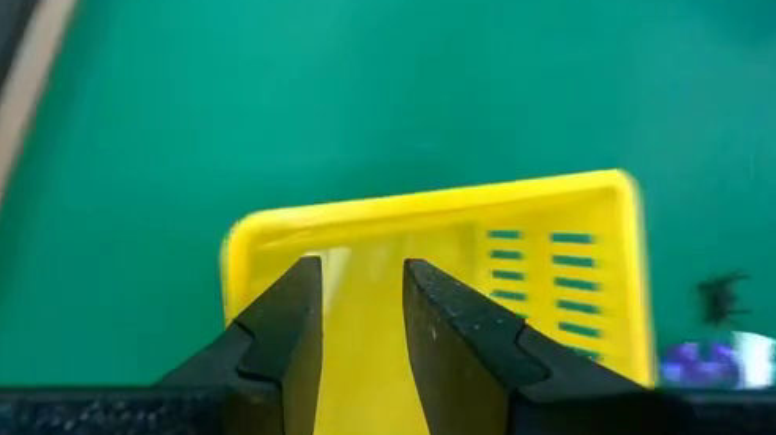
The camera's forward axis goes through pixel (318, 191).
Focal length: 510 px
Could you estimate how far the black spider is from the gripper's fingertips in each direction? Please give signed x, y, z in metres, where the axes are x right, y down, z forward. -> (0.175, 0.029, 0.123)
